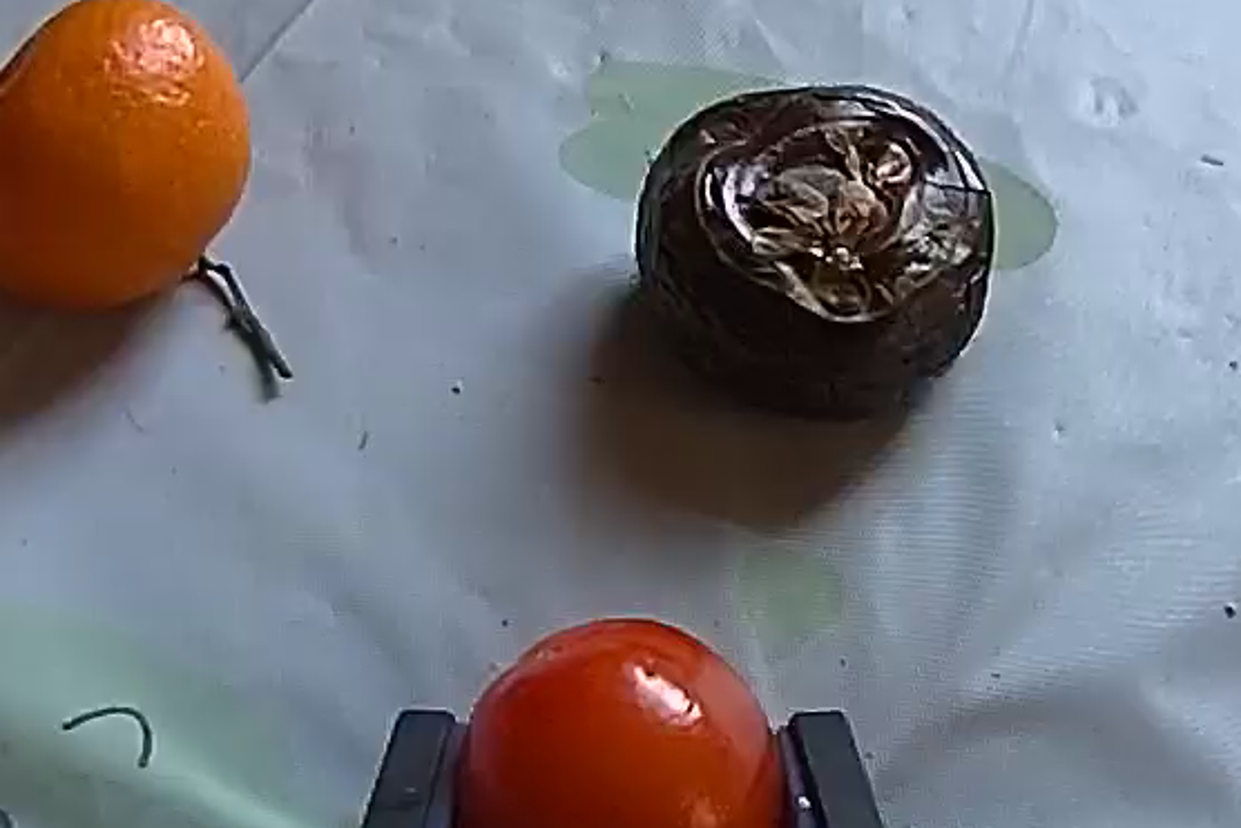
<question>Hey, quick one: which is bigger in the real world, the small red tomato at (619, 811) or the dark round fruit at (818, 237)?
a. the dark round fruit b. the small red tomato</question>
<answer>a.</answer>
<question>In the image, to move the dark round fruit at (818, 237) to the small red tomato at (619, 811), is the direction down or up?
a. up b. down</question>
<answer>b.</answer>
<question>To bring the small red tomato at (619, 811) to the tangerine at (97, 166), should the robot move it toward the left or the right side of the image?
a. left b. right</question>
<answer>a.</answer>
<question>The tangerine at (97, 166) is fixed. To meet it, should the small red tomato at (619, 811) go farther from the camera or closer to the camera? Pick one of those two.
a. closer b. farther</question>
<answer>b.</answer>
